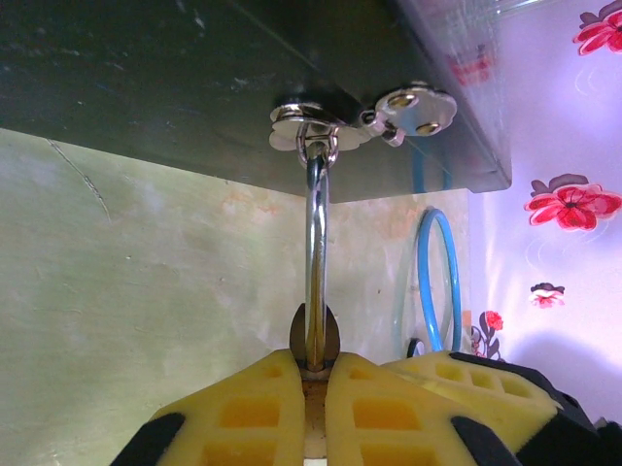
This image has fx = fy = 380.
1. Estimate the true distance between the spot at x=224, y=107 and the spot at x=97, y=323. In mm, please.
Around 63 mm
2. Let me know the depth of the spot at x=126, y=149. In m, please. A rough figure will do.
Around 0.10 m
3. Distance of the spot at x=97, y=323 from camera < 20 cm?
Yes
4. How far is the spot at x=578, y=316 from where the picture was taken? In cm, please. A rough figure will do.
Around 53 cm
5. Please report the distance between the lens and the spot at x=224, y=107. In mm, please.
Around 75 mm
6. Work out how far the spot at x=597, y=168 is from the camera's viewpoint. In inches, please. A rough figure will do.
Around 22 in
